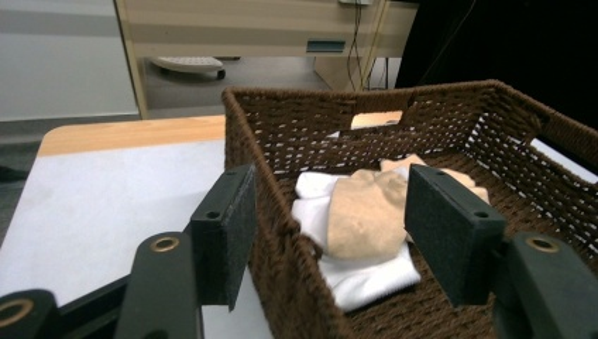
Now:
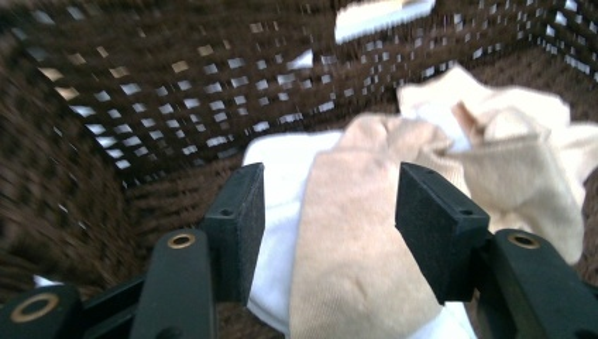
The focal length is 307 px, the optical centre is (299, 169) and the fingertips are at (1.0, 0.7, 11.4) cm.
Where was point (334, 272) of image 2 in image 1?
[348, 218]
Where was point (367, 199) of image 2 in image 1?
[364, 197]
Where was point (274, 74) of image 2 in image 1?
[320, 138]
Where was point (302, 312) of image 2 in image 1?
[333, 231]
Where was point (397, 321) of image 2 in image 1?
[376, 243]
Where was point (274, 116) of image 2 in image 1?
[313, 162]
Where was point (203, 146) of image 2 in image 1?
[273, 172]
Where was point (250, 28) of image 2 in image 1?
[315, 115]
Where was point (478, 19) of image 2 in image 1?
[423, 130]
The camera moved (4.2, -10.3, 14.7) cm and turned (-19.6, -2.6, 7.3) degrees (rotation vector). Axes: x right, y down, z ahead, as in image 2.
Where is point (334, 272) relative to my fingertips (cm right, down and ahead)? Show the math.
Match in image 1: (348, 218)
Lens distortion: small
With the camera's turn undone = (348, 218) rotated by (19.6, 2.6, -7.3) degrees = (362, 104)
Parallax in y = 104 - 272 = -168 px
Pixels from centre = 104 - 169 = -65 px
Depth = (focal length × move down - pixels from centre × move ahead) / parallax = (307 × (-10.3) - (-65) × 14.7) / (-168) = (-3162.1 - (-955.5)) / (-168) = -2206.6 / (-168) = 13.1 cm
Right of the camera = (x - centre x) × depth / focal length = (334 - 299) × 13.1 / 307 = 1.5 cm
Down from the camera = (y - centre y) × depth / focal length = (272 - 169) × 13.1 / 307 = 4.4 cm
From the fingertips = (right, down, depth) - fingertips = (1.5, 4.4, 13.1) - (1.0, 0.7, 11.4) = (0.5, 3.7, 1.7) cm
Is that point where the fingertips would close? no
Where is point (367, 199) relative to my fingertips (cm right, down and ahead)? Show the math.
Match in image 1: (364, 197)
Lens distortion: small
With the camera's turn undone = (364, 197) rotated by (19.6, 2.6, -7.3) degrees = (377, 80)
Parallax in y = 80 - 199 = -119 px
Pixels from centre = 80 - 169 = -89 px
Depth = (focal length × move down - pixels from centre × move ahead) / parallax = (307 × (-10.3) - (-89) × 14.7) / (-119) = (-3162.1 - (-1308.3)) / (-119) = -1853.8 / (-119) = 15.6 cm
Right of the camera = (x - centre x) × depth / focal length = (367 - 299) × 15.6 / 307 = 3.5 cm
Down from the camera = (y - centre y) × depth / focal length = (199 - 169) × 15.6 / 307 = 1.5 cm
From the fingertips = (right, down, depth) - fingertips = (3.5, 1.5, 15.6) - (1.0, 0.7, 11.4) = (2.5, 0.8, 4.2) cm
Is that point where the fingertips would close? no
